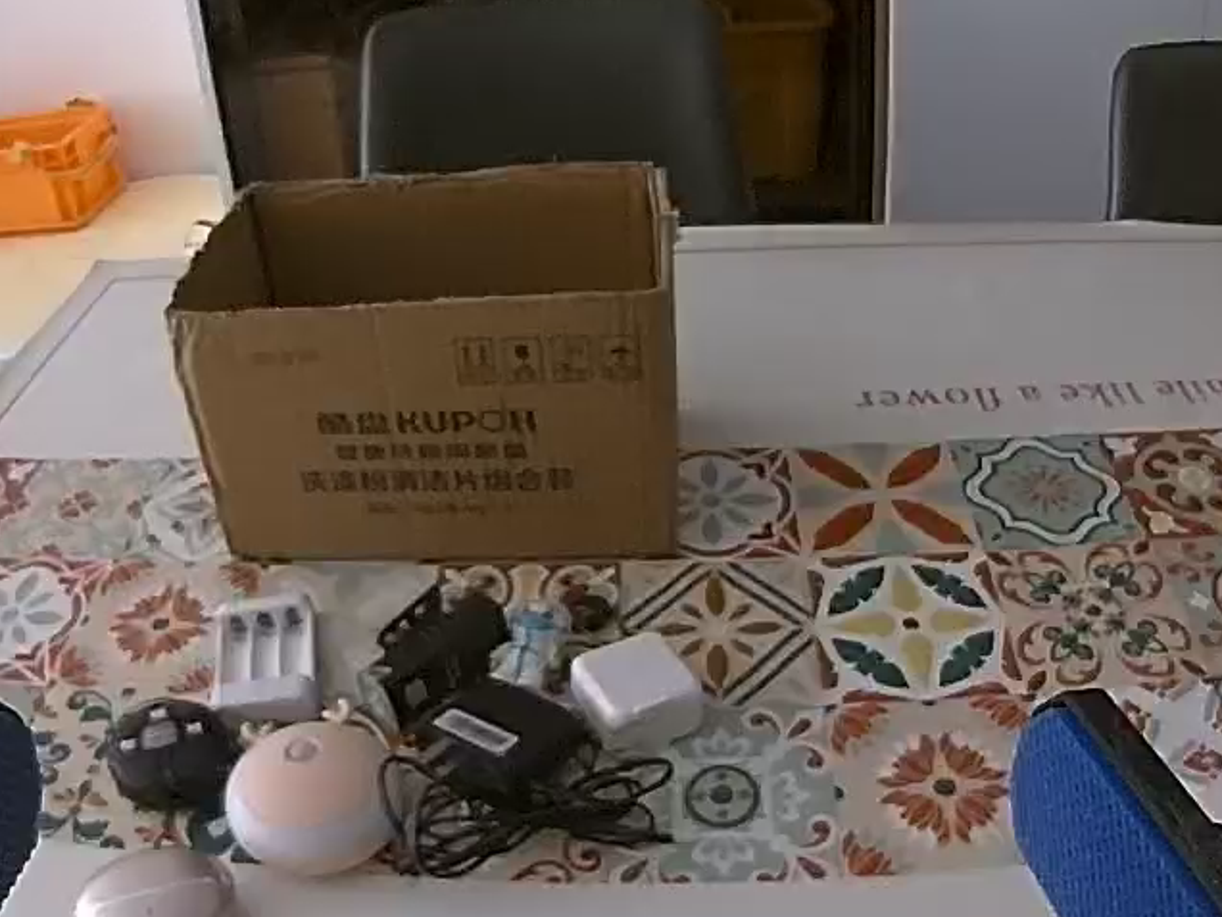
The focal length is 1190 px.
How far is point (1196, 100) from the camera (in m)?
0.848
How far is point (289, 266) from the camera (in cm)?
65.4
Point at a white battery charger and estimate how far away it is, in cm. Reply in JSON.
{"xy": [264, 654], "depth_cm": 53.3}
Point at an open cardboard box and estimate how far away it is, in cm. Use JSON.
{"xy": [442, 391], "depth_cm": 52.4}
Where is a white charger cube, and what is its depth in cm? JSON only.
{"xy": [635, 693], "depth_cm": 46.3}
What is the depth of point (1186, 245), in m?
0.829
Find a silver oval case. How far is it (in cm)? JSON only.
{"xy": [158, 914], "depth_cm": 38.5}
